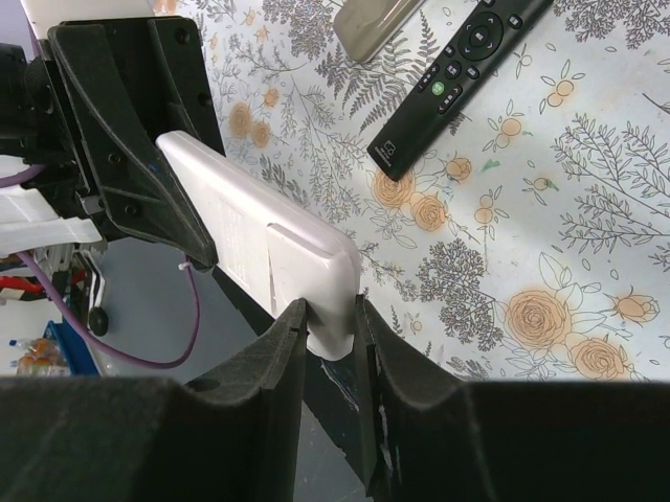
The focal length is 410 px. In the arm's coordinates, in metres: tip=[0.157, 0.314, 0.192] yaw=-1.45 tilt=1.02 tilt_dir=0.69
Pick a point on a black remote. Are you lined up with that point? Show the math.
Black remote: pixel (498, 23)
Where the gripper would land, going straight down: (331, 308)
Gap right in the picture ≈ -0.001 m
Gap up in the picture ≈ 0.157 m
Picture right, in the arm's axes = (cos(yaw), sin(yaw)) = (cos(-1.45), sin(-1.45)) = (0.121, -0.993)
Picture up, in the arm's axes = (-sin(yaw), cos(yaw)) = (0.993, 0.121)
Move = gap right · picture right + gap up · picture up = -0.001 · (0.121, -0.993) + 0.157 · (0.993, 0.121) = (0.156, 0.020) m
New position = tip + move = (0.157, 0.314) + (0.156, 0.020) = (0.313, 0.334) m
Distance to move = √(0.156² + 0.020²) = 0.157 m
Lined up (within 0.02 m)? 0.157 ≥ 0.02, so no
